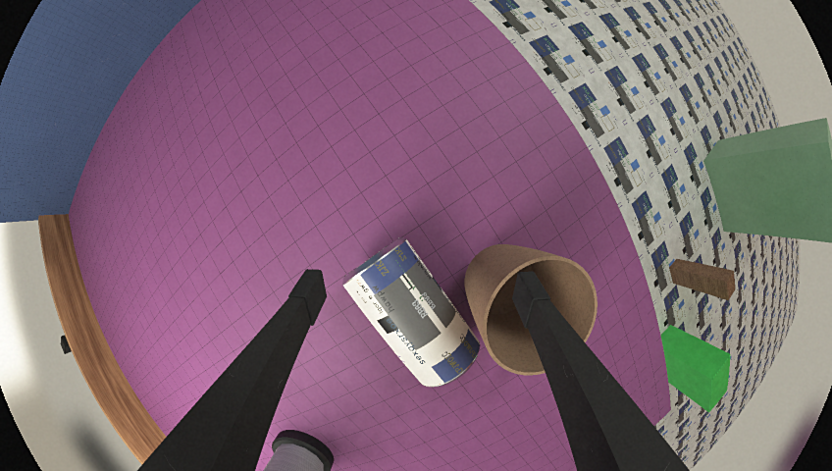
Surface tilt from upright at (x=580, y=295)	1°
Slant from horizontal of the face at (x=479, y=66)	0°
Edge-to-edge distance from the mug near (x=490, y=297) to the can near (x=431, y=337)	1.0 cm
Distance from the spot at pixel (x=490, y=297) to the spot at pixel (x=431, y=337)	7.0 cm
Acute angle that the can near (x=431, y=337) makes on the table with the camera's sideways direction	55°
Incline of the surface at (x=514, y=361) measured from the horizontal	90°
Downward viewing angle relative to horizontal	85°
